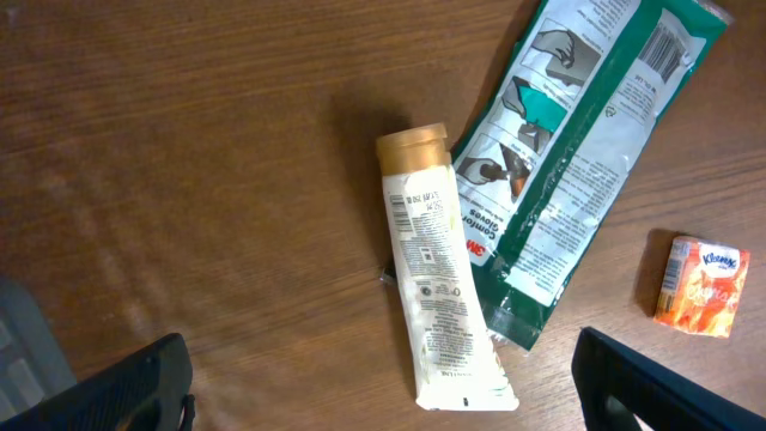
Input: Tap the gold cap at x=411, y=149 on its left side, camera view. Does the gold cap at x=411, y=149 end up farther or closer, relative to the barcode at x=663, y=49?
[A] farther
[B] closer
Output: [B] closer
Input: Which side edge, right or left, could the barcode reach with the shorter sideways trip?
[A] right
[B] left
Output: [A] right
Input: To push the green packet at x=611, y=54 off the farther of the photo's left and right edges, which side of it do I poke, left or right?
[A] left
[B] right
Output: [B] right
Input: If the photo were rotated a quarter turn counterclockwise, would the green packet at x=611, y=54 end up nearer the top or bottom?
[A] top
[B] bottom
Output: [A] top
